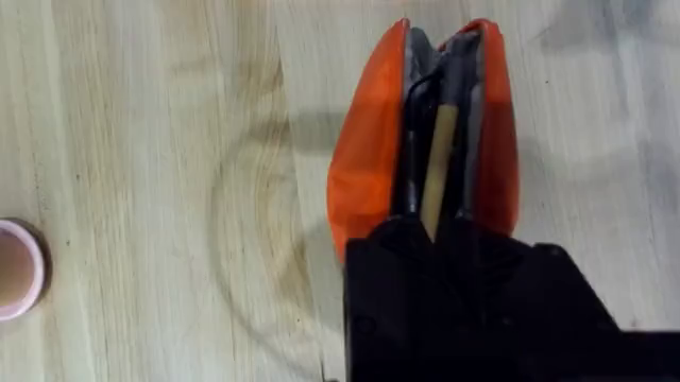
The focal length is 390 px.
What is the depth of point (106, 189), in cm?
30.5
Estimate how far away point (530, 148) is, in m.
0.262
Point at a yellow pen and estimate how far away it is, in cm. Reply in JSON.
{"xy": [440, 159], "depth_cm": 19.4}
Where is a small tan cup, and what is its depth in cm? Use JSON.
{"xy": [16, 270], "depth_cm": 29.8}
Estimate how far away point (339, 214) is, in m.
0.205
